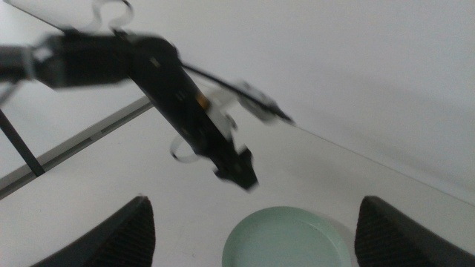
How far is the green bowl seen at (286, 241) laterally from where the fingertips are?
right by 2.7 inches
Along the gripper's forward direction, how far do the fingertips have left to the green bowl seen at (286, 241)?
13.5 inches
